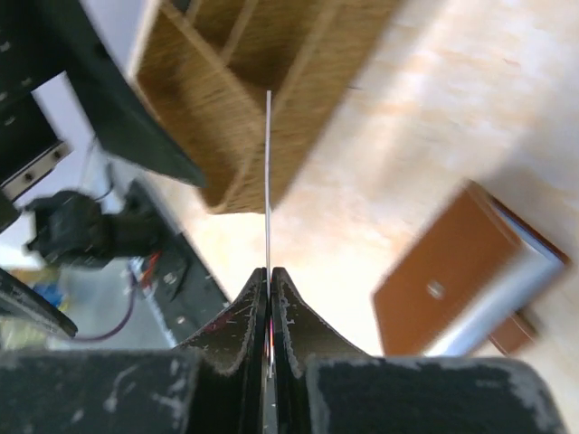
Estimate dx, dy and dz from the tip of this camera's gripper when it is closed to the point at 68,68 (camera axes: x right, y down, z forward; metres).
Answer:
(-0.104, -0.096, 0.044)

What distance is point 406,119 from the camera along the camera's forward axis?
0.931 ft

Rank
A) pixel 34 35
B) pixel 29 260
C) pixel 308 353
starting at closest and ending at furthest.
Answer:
pixel 308 353
pixel 34 35
pixel 29 260

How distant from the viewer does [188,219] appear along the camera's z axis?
49.2 cm

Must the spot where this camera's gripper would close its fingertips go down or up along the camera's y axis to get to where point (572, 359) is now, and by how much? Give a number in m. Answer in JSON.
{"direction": "down", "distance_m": 0.056}

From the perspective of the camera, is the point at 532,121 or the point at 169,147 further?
the point at 532,121

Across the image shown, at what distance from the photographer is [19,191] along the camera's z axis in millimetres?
204

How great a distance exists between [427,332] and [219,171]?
26.9 cm

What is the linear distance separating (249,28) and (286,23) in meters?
0.036

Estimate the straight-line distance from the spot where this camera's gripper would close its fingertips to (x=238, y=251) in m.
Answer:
0.276

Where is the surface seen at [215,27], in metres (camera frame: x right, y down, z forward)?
(-0.075, -0.192, 0.395)

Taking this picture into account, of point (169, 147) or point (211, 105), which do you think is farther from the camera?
point (211, 105)

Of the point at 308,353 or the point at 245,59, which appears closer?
the point at 308,353

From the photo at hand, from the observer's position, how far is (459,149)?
0.258 metres

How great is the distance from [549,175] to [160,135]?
8.44 inches

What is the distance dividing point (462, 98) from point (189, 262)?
0.352 m

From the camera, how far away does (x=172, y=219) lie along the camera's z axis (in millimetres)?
519

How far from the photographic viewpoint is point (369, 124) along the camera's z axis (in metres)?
0.306

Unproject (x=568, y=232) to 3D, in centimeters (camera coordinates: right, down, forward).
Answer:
(15.3, 0.9, 21.5)

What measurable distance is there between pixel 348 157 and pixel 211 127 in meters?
0.200

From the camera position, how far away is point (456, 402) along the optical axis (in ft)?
0.102

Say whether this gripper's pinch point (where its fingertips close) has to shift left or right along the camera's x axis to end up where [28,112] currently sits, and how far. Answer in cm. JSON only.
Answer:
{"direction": "left", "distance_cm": 13.4}

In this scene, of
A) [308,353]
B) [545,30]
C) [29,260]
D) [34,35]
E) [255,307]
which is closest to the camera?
[308,353]

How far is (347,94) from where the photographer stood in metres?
0.321

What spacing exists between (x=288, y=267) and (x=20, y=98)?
24.6cm

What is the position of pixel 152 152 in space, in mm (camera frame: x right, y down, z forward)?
(-74, -35, 208)

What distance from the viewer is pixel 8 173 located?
0.202 meters
